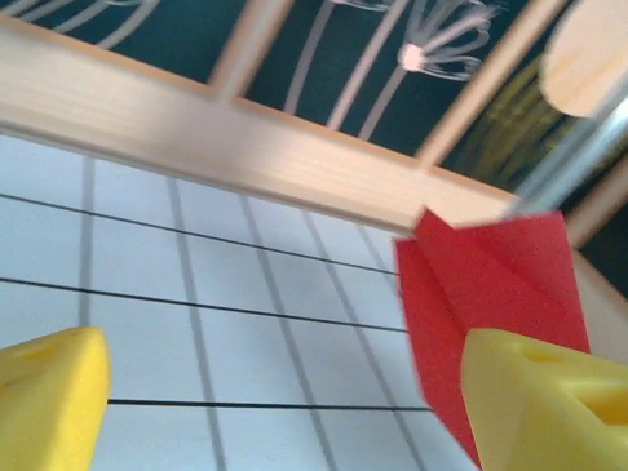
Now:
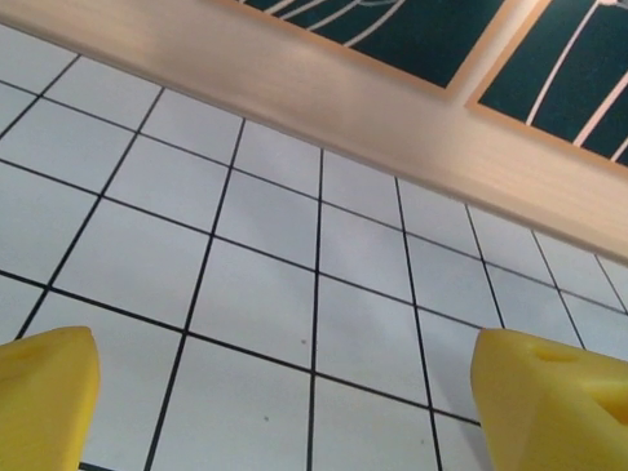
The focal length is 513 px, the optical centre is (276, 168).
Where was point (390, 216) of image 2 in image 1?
[168, 218]
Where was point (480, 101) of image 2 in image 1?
[244, 95]
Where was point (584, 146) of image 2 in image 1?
[339, 129]
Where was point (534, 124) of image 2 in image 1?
[295, 113]
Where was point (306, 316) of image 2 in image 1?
hidden
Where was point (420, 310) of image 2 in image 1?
[203, 308]
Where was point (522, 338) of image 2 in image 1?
on the gripper
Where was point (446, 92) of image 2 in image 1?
[211, 89]
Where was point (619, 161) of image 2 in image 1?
[369, 140]
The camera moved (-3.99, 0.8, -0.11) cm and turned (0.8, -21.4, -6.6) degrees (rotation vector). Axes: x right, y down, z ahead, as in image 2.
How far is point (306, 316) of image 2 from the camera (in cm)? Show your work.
Match in image 1: hidden, so can't triangulate
Estimated depth ≈ 41.6 cm
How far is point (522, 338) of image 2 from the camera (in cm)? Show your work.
Match in image 1: it moves with the camera, so can't triangulate
Estimated depth ≈ 8.4 cm
